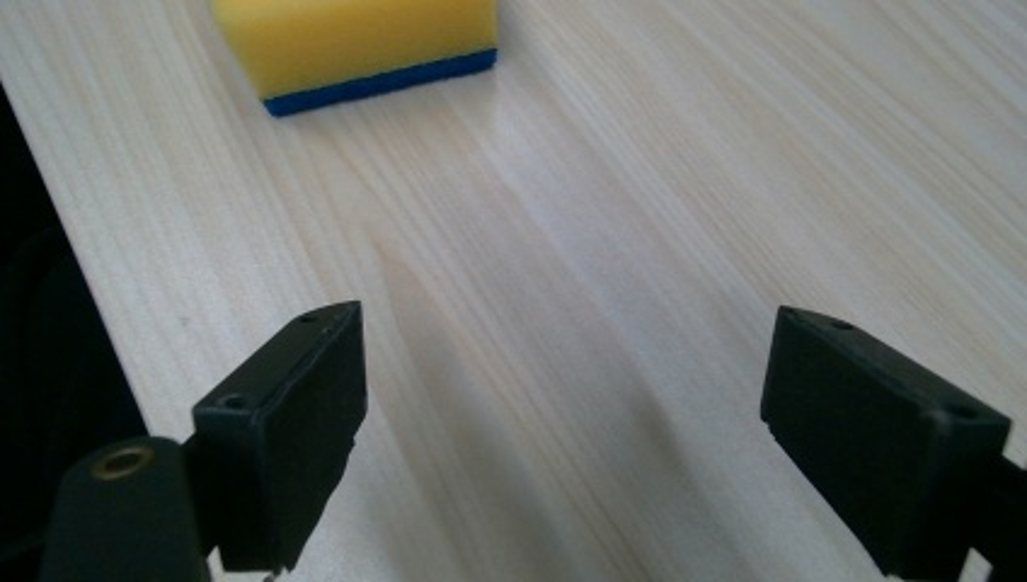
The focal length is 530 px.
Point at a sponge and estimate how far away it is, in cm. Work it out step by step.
Position in the image: (325, 52)
Opposite edges: (238, 58), (495, 58)
Apparent size = 495 - 238 = 257 px
Real size ~ 6.9 cm
Distance from the camera = focal length * real size / apparent size = 530 * 6.9 / 257 = 14.2 cm
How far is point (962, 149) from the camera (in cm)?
15.4
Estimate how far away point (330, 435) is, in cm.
7.7
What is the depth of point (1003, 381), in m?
0.131
